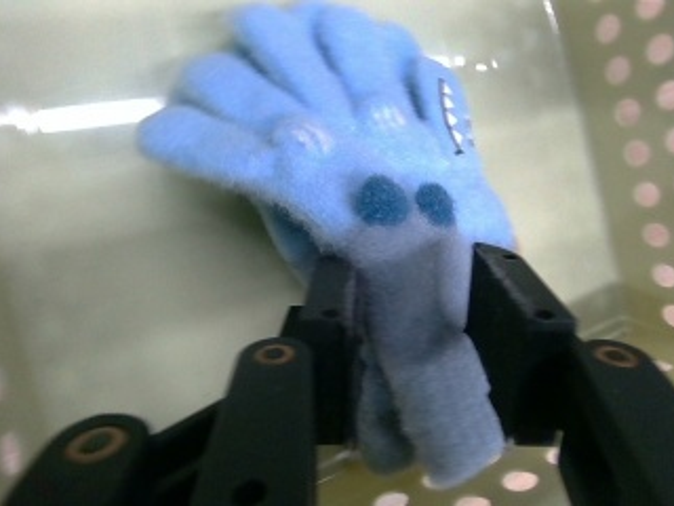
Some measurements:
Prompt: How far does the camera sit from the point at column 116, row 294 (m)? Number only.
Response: 0.130

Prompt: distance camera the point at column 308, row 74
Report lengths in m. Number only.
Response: 0.130

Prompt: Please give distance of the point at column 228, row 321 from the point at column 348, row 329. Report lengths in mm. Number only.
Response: 70

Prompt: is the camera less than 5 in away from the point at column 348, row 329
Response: Yes

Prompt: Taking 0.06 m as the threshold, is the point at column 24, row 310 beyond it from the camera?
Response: Yes

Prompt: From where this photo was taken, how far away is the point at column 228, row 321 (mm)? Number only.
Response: 138

